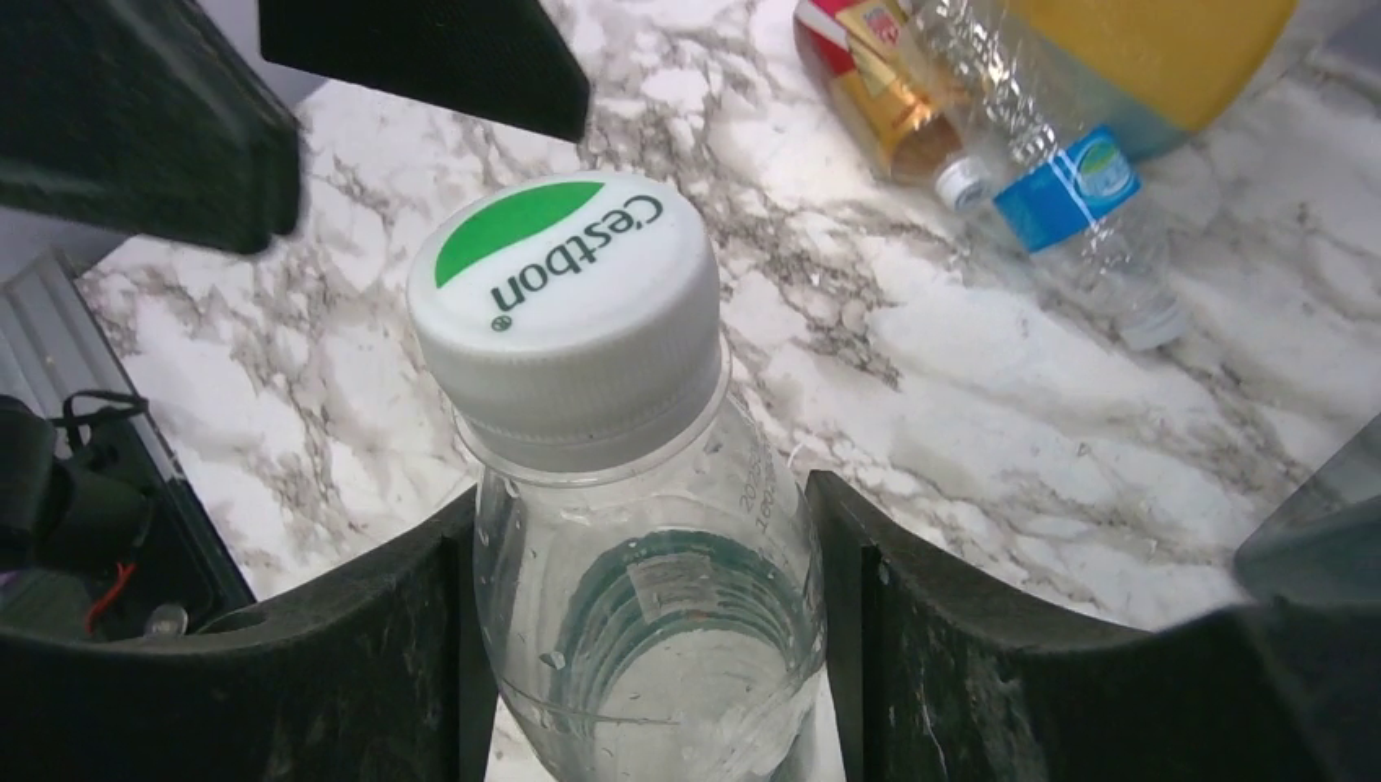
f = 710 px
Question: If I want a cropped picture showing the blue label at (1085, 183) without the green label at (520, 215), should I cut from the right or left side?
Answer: left

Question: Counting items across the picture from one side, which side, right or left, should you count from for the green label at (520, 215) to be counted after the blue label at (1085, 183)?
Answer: right

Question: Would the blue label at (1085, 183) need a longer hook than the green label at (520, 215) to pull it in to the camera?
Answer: yes

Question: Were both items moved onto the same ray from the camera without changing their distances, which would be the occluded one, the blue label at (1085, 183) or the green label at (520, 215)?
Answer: the blue label

